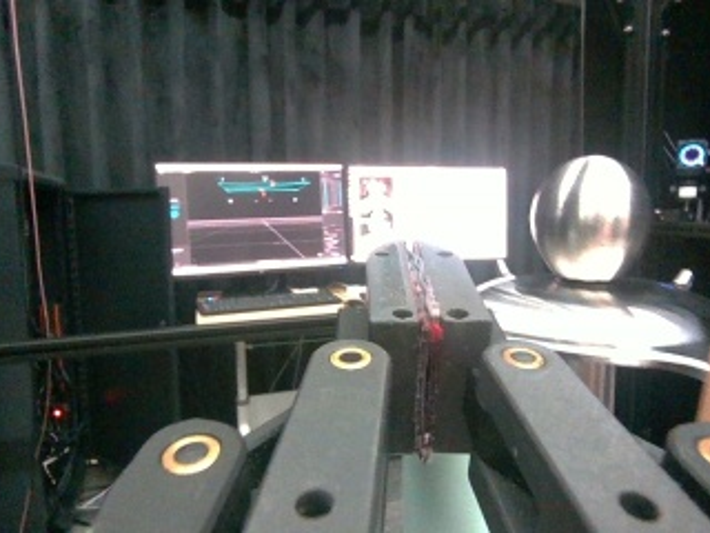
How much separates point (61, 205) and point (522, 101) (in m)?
2.019

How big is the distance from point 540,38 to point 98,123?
78.74 inches

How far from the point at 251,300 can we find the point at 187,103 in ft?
2.965

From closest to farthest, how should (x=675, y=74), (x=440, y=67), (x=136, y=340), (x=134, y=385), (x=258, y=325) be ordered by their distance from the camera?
(x=136, y=340)
(x=258, y=325)
(x=675, y=74)
(x=134, y=385)
(x=440, y=67)

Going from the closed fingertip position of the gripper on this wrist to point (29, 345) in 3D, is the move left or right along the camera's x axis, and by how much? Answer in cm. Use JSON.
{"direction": "left", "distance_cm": 64.1}

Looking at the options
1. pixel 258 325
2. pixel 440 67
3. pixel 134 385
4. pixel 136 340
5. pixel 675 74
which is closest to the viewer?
pixel 136 340

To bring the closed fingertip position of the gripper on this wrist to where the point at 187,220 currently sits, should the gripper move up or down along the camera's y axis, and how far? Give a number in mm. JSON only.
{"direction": "up", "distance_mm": 147}

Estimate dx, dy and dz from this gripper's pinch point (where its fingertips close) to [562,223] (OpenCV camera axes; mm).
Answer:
(46, -20, 20)

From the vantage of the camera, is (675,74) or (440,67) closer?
(675,74)

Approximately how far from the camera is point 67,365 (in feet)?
5.502

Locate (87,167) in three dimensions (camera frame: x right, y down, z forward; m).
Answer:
(-0.991, -0.366, 1.797)

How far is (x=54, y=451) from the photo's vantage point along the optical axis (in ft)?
4.839

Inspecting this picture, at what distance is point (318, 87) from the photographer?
2.007 metres

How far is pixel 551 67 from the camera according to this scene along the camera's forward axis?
2.342 m

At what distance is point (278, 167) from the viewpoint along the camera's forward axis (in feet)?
5.161

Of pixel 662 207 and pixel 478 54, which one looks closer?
pixel 662 207

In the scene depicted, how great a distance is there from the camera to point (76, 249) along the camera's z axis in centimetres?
171.1

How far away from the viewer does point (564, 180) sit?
13.4cm

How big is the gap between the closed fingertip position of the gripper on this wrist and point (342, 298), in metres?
1.432

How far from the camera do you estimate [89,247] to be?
168.6 centimetres

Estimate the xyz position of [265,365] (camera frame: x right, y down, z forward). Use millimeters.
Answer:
(-347, 383, 1877)

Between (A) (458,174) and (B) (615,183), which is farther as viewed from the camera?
(A) (458,174)

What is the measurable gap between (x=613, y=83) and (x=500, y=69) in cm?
99.3

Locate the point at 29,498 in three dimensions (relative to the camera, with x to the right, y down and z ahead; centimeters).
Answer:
(-84.6, 60.4, 125.9)

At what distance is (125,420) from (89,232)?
66.4cm

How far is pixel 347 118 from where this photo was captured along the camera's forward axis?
2.054m

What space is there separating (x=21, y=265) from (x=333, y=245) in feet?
2.897
